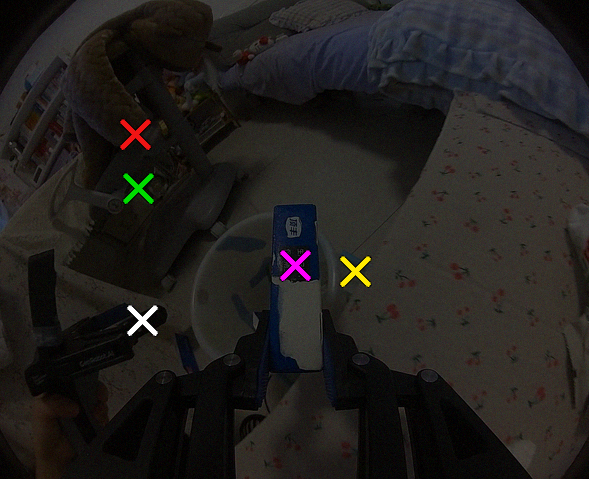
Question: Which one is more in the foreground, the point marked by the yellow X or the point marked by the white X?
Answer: The point marked by the white X.

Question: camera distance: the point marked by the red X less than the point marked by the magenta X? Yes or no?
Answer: No.

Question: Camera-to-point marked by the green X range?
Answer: About 1.240 m.

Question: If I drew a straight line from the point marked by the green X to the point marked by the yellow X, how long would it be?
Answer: About 1.523 m.

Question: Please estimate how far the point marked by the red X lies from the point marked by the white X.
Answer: About 0.574 m.

